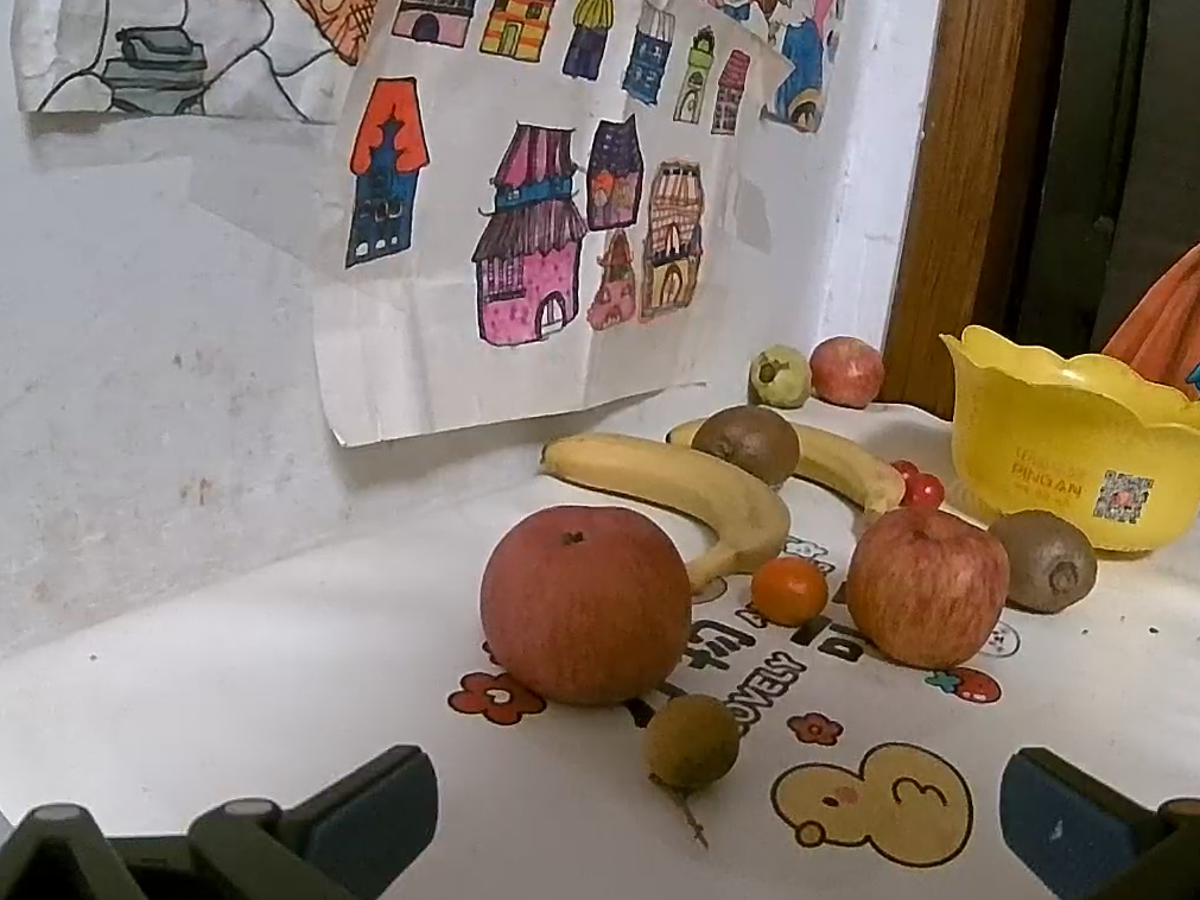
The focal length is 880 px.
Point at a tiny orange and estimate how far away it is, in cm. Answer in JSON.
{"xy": [789, 591], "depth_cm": 35.7}
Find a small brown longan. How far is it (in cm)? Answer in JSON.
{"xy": [691, 742], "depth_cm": 24.3}
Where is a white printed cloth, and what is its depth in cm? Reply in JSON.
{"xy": [1128, 704], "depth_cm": 34.3}
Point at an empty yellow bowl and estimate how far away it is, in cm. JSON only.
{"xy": [1092, 443], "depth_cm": 45.0}
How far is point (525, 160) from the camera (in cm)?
39.4
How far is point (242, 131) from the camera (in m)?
0.256
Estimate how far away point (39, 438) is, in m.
0.223
